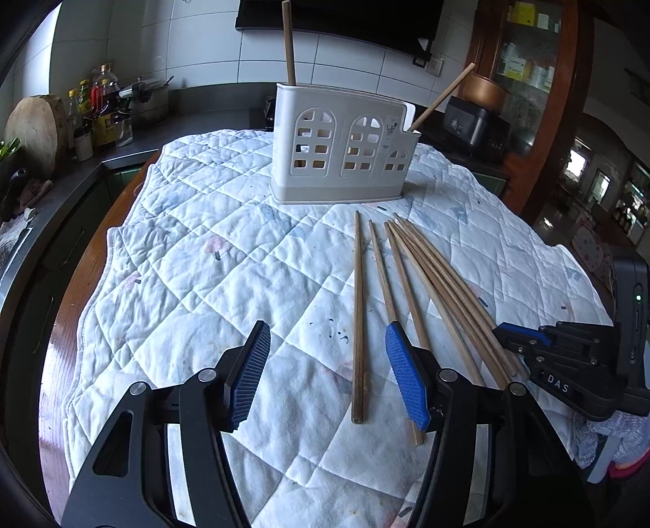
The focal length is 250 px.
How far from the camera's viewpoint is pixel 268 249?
9.30 inches

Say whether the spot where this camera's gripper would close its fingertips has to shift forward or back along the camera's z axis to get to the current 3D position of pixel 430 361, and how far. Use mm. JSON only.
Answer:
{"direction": "back", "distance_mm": 47}

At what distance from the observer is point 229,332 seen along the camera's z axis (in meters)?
0.17

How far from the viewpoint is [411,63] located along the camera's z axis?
35.67 inches

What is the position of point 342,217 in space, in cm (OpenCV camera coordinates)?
(1.7, -5.3, 29.3)

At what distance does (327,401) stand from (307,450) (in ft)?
0.12

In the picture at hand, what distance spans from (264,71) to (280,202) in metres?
0.92

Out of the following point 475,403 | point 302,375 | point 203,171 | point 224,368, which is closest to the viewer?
point 475,403

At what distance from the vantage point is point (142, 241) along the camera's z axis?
0.692 ft

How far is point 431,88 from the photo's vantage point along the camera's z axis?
1.02 metres

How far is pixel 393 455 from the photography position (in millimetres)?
118

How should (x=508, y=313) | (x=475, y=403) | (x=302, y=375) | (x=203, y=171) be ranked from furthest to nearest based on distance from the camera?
(x=203, y=171)
(x=508, y=313)
(x=302, y=375)
(x=475, y=403)

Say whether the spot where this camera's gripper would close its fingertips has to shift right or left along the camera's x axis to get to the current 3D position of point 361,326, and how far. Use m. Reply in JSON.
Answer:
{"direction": "right", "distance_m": 0.025}

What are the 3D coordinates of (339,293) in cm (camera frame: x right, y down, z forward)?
(1.0, 2.5, 21.0)

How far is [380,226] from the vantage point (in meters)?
0.29

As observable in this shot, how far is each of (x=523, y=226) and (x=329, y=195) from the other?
413mm

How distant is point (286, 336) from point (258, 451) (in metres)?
0.09

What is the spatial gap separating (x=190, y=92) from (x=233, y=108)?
0.711 ft

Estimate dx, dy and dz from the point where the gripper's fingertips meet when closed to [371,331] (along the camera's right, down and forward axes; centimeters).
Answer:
(3.3, 1.8, 5.5)

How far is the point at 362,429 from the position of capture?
13.1cm

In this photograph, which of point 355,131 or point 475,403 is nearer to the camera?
point 475,403

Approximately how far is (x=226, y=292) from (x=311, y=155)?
0.17 meters

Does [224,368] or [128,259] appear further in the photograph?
[128,259]

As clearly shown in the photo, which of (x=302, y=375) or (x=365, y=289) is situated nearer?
(x=302, y=375)

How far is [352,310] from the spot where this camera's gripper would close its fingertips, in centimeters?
7.1

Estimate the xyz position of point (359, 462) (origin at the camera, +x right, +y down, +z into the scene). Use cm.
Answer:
(1.9, 11.9, 11.4)

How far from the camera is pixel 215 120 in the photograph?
699 millimetres
